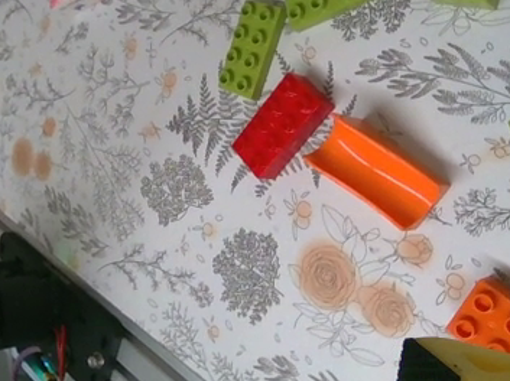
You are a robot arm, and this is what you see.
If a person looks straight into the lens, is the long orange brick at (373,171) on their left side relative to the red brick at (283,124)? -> yes
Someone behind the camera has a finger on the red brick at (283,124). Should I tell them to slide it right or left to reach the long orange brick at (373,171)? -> right
